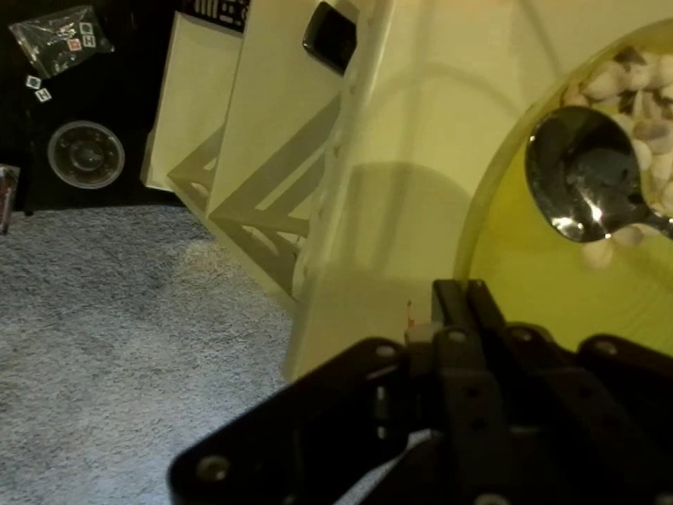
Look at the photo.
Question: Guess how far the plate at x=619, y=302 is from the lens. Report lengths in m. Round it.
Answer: Roughly 0.22 m.

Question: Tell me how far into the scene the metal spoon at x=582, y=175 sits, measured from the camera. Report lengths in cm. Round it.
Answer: Its depth is about 18 cm.

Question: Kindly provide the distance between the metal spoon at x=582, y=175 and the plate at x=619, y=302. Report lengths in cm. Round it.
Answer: Estimated: 7 cm.

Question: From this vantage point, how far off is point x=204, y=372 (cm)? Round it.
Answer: About 153 cm from the camera.

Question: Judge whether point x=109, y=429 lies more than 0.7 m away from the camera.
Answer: yes

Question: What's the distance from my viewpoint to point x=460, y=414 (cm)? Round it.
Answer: Somewhere near 9 cm.

